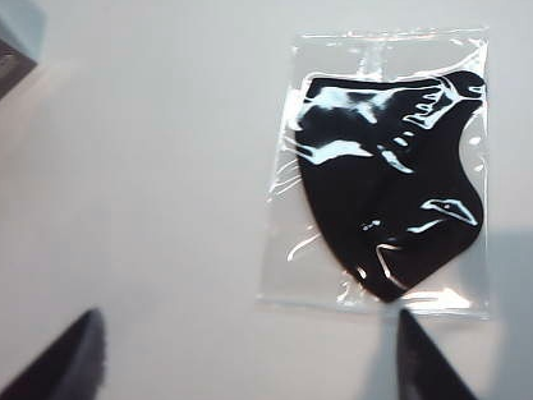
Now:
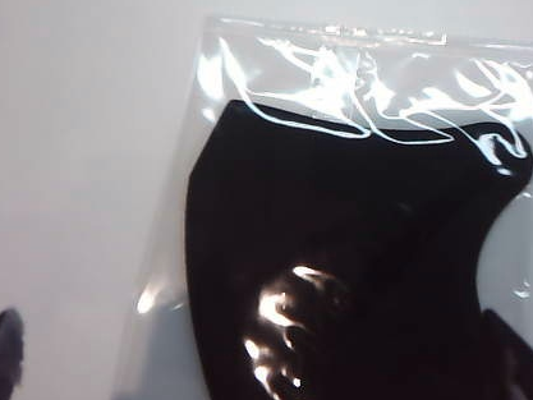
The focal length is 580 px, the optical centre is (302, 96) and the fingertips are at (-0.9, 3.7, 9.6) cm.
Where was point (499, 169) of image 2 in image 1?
[466, 97]
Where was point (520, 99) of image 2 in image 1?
[476, 57]
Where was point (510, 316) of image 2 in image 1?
[474, 181]
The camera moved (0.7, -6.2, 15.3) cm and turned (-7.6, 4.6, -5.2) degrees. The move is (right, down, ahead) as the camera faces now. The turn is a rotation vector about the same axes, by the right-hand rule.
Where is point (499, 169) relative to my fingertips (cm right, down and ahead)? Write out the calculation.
In image 1: (466, 97)
Lens distortion: small
Without the rotation = (466, 97) rotated by (7.6, -4.6, 5.2) degrees = (420, 33)
Disparity in y = 33 - 169 = -136 px
Pixels from centre = 33 - 96 = -63 px
Depth = (focal length * move down - pixels from centre * move ahead) / disparity = (580 * (-6.2) - (-63) * 15.3) / (-136) = (-3596 - (-963.9)) / (-136) = -2632.1 / (-136) = 19.4 cm
Right of the camera = (x - centre x) * depth / focal length = (499 - 302) * 19.4 / 580 = 6.6 cm
Down from the camera = (y - centre y) * depth / focal length = (169 - 96) * 19.4 / 580 = 2.4 cm
From the fingertips = (right, down, depth) - fingertips = (6.6, 2.4, 19.4) - (-0.9, 3.7, 9.6) = (7.5, -1.3, 9.8) cm
Between the fingers? no
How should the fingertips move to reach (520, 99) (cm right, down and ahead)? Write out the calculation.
In image 1: (476, 57)
Lens distortion: small
Without the rotation = (476, 57) rotated by (7.6, -4.6, 5.2) degrees = (435, -6)
Disparity in y = -6 - 99 = -105 px
Pixels from centre = -6 - 96 = -102 px
Depth = (focal length * move down - pixels from centre * move ahead) / disparity = (580 * (-6.2) - (-102) * 15.3) / (-105) = (-3596 - (-1560.6)) / (-105) = -2035.4 / (-105) = 19.4 cm
Right of the camera = (x - centre x) * depth / focal length = (520 - 302) * 19.4 / 580 = 7.3 cm
Down from the camera = (y - centre y) * depth / focal length = (99 - 96) * 19.4 / 580 = 0.1 cm
From the fingertips = (right, down, depth) - fingertips = (7.3, 0.1, 19.4) - (-0.9, 3.7, 9.6) = (8.2, -3.6, 9.8) cm
Between the fingers? no
